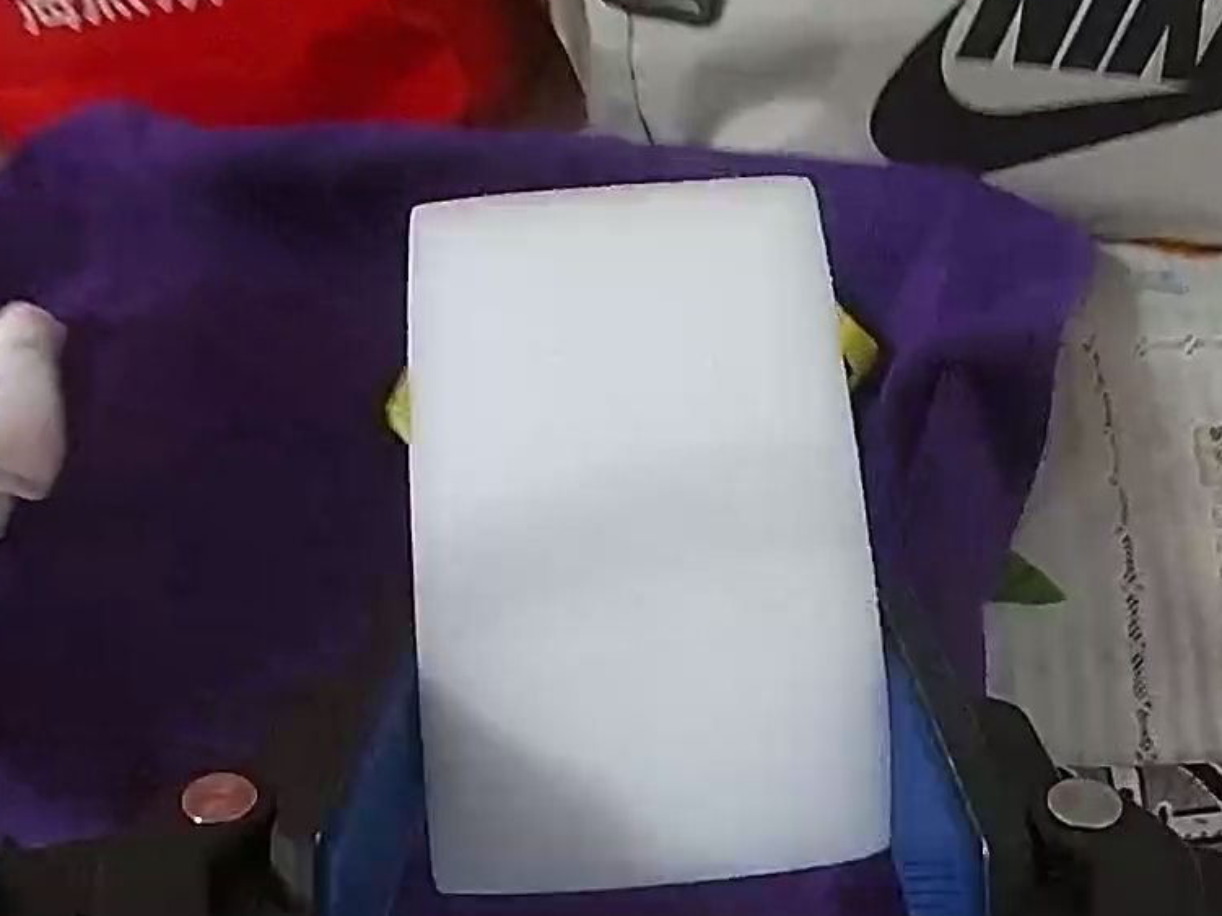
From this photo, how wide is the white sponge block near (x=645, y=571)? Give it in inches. about 1.9 in
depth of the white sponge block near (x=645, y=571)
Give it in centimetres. about 10.1 cm
